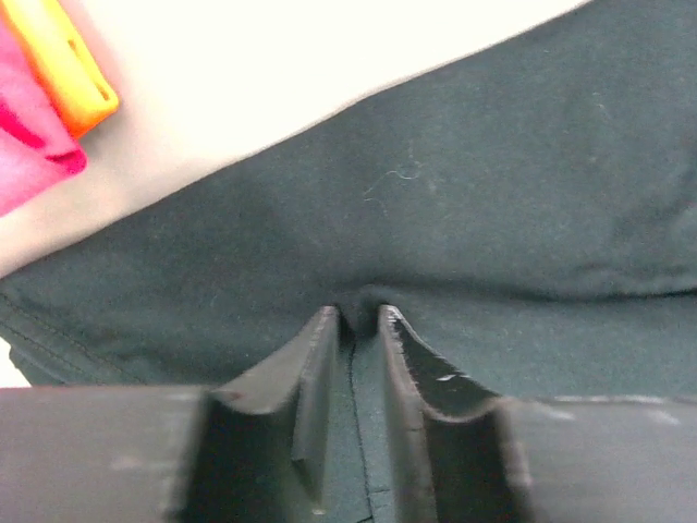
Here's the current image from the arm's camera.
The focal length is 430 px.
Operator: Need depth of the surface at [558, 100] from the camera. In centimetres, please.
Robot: It's 13.8cm away.
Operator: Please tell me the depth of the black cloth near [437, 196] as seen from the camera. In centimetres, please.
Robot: That's 14.6cm.
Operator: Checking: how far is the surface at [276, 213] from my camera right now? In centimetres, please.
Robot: I'd estimate 14.6cm.
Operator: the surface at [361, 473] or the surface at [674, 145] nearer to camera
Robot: The surface at [674, 145] is nearer the lens.
